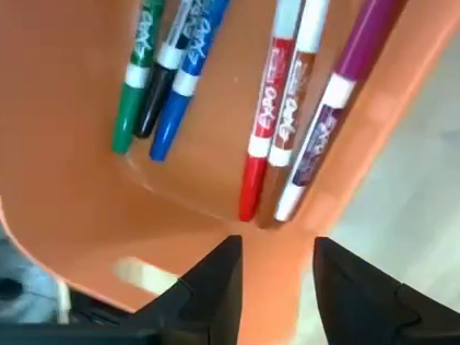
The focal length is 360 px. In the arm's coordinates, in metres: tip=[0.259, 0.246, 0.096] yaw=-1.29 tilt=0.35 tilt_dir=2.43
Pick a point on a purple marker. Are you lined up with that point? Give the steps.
Purple marker: pixel (376, 27)
Spot straight below the gripper: (318, 157)
Offset right in the image ≈ 0.018 m
Offset up in the image ≈ 0.057 m
Image right, in the arm's axes = (cos(yaw), sin(yaw)) = (cos(-1.29), sin(-1.29)) = (0.277, -0.961)
Image up, in the arm's axes = (-sin(yaw), cos(yaw)) = (0.961, 0.277)
Move = offset right × image right + offset up × image up = 0.018 × (0.277, -0.961) + 0.057 × (0.961, 0.277) = (0.060, -0.002) m
Target = tip + move = (0.259, 0.246) + (0.060, -0.002) = (0.319, 0.244) m
Distance to move = √(0.060² + (-0.002)²) = 0.060 m
Lined up (within 0.02 m)? 0.060 ≥ 0.02, so no
